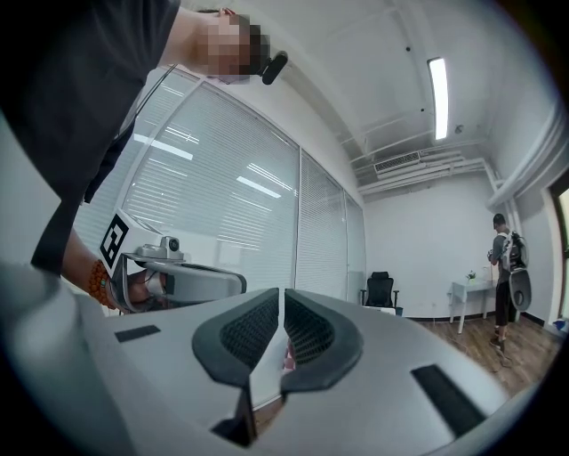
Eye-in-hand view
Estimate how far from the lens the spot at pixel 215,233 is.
0.67 metres
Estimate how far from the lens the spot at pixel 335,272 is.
1.49 metres
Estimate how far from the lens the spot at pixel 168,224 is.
0.51 metres
